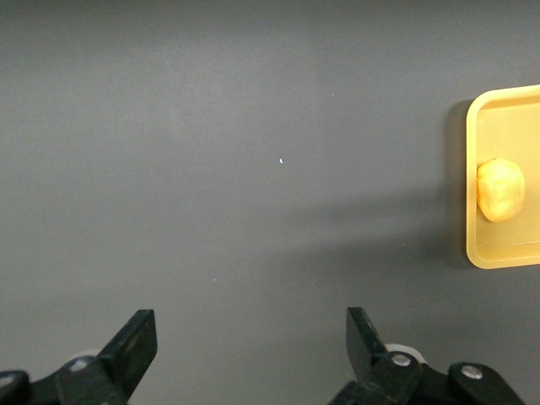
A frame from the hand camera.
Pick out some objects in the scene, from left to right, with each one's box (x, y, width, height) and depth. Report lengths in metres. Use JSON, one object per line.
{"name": "yellow plastic tray", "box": [466, 85, 74, 184], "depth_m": 0.487}
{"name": "yellow potato", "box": [477, 159, 49, 64], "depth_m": 0.453}

